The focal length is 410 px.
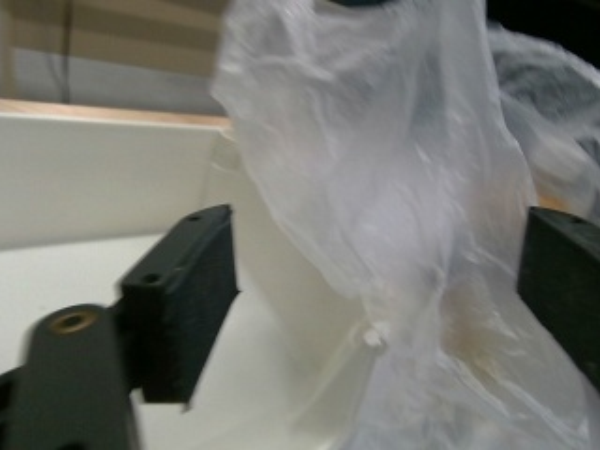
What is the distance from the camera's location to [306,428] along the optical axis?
0.210 m

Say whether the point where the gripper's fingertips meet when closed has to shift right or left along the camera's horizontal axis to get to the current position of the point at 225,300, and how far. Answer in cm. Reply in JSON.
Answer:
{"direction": "left", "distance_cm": 3.8}

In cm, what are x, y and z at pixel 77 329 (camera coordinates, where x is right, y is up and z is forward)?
(-3.4, -1.6, 6.7)

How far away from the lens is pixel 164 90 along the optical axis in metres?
2.217

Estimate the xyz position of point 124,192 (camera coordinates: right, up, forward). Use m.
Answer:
(-0.113, 0.021, 0.276)

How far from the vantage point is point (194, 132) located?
0.281m

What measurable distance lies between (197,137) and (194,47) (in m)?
1.408

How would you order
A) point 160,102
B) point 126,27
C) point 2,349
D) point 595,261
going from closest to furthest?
point 595,261 → point 2,349 → point 126,27 → point 160,102

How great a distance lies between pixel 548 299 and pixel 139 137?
0.808 feet

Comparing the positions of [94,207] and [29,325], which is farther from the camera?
[94,207]

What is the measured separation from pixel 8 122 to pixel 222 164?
0.397 feet

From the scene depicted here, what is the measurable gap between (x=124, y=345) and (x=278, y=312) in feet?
0.657

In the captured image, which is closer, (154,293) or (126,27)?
(154,293)

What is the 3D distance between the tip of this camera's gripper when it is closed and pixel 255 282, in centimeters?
18.4

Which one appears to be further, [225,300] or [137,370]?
[225,300]

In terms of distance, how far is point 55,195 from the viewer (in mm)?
254

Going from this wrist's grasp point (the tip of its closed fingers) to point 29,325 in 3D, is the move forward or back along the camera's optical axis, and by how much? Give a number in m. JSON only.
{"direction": "forward", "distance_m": 0.111}

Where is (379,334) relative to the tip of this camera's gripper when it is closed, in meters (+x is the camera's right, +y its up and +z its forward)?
(0.015, -0.041, 0.065)

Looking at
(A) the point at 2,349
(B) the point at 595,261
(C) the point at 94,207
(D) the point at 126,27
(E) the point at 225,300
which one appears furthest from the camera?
(D) the point at 126,27

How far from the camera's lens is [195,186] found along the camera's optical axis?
0.304 meters

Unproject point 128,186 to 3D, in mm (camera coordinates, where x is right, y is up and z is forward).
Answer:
(-111, 25, 275)

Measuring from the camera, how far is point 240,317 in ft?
0.869

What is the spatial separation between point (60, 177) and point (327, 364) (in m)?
0.188

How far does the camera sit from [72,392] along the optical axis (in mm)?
54

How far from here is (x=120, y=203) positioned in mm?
279

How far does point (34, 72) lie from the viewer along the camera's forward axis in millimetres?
1454

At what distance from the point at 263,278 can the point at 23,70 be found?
5.246 ft
